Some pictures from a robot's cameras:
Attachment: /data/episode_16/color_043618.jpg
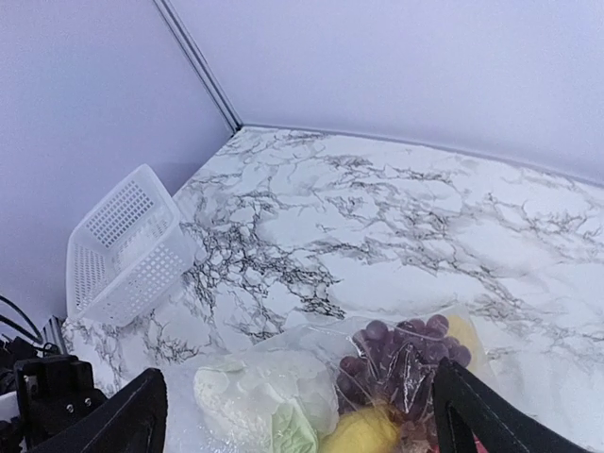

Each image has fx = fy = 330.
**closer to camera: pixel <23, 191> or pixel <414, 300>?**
Pixel <414, 300>.

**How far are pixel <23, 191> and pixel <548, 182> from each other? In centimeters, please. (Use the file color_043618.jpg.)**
98.8 cm.

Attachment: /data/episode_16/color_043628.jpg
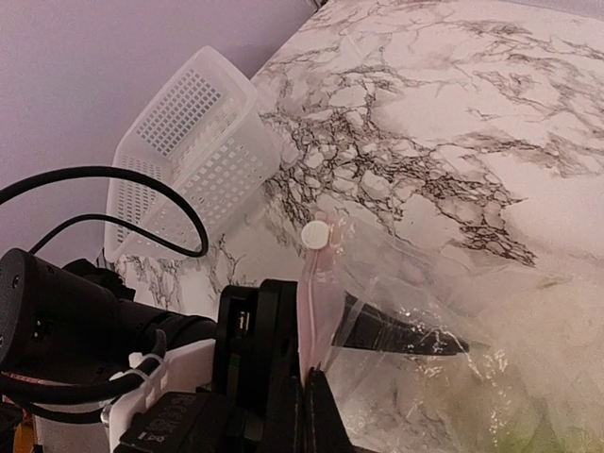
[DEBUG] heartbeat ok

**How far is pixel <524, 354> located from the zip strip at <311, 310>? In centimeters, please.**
16.8 cm.

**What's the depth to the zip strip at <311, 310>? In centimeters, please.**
11.0 cm.

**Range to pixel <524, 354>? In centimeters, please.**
16.7 cm.

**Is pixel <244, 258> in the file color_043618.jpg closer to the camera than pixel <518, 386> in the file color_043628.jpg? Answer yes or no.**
No.

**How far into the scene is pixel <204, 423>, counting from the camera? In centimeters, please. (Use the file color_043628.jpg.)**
6.7 cm.

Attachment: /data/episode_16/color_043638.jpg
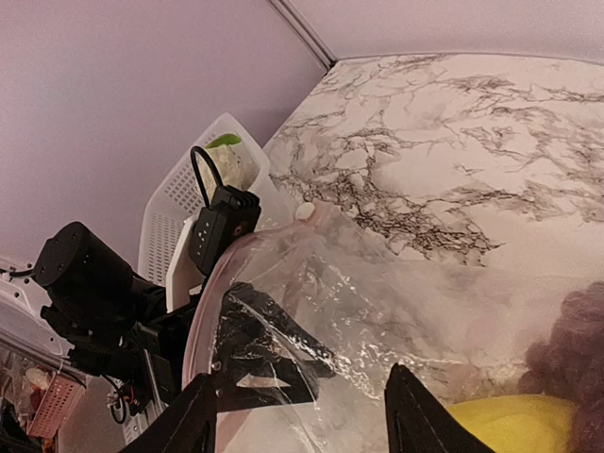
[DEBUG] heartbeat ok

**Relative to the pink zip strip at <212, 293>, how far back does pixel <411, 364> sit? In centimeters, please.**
7.0 cm.

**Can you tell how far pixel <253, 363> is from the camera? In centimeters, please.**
17.3 cm.

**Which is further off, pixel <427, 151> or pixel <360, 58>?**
Pixel <360, 58>.

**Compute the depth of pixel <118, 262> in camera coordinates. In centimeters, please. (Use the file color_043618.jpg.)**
66.4 cm.

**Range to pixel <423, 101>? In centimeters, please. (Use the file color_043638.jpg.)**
41.2 cm.

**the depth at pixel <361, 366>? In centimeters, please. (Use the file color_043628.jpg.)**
23.2 cm.

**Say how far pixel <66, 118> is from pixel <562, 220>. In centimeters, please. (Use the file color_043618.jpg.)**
93.3 cm.

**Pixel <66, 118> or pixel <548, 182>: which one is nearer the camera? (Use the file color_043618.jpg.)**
Pixel <548, 182>.

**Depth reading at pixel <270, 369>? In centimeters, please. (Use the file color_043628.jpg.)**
11.1 cm.

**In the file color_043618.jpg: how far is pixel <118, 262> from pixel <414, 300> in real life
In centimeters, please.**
62.3 cm.

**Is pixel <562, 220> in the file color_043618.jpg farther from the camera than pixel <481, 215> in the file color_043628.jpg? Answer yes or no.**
Yes.

